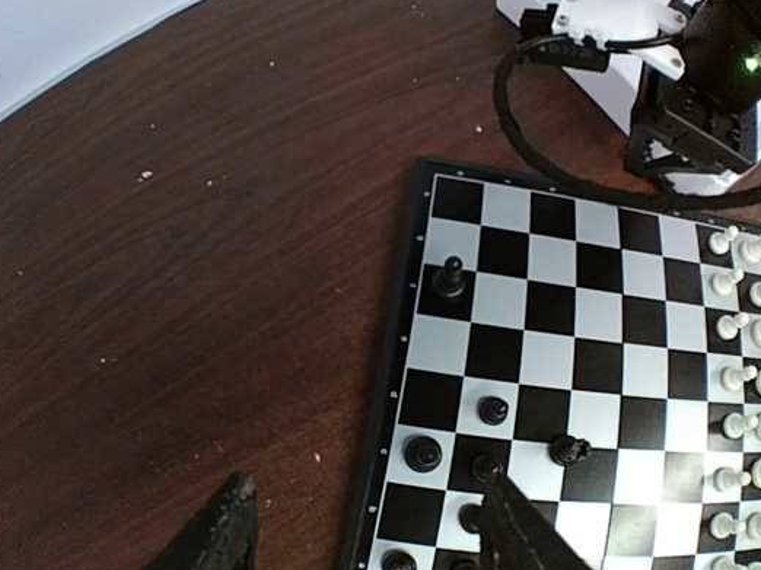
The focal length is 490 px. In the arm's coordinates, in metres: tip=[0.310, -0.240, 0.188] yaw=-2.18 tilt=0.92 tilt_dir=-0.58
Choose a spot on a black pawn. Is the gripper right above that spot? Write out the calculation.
Black pawn: pixel (449, 280)
Where the gripper would land: (380, 490)
Gap right in the image ≈ 0.038 m
Gap up in the image ≈ 0.111 m
Image right, in the arm's axes = (cos(yaw), sin(yaw)) = (cos(-2.18), sin(-2.18)) = (-0.572, -0.820)
Image up, in the arm's axes = (-sin(yaw), cos(yaw)) = (0.820, -0.572)
Move = gap right · image right + gap up · image up = 0.038 · (-0.572, -0.820) + 0.111 · (0.820, -0.572) = (0.069, -0.095) m
New position = tip + move = (0.310, -0.240) + (0.069, -0.095) = (0.379, -0.335) m
Length of the move = √(0.069² + (-0.095)²) = 0.117 m
Lined up (within 0.02 m)? 0.117 ≥ 0.02, so no
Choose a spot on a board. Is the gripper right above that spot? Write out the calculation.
Board: pixel (582, 319)
Where the gripper would land: (380, 490)
Gap right in the image ≈ 0.120 m
Gap up in the image ≈ 0.091 m
Image right, in the arm's axes = (cos(yaw), sin(yaw)) = (cos(-2.18), sin(-2.18)) = (-0.572, -0.820)
Image up, in the arm's axes = (-sin(yaw), cos(yaw)) = (0.820, -0.572)
Move = gap right · image right + gap up · image up = 0.120 · (-0.572, -0.820) + 0.091 · (0.820, -0.572) = (0.006, -0.150) m
New position = tip + move = (0.310, -0.240) + (0.006, -0.150) = (0.316, -0.390) m
Length of the move = √(0.006² + (-0.150)²) = 0.150 m
Lined up (within 0.02 m)? 0.150 ≥ 0.02, so no
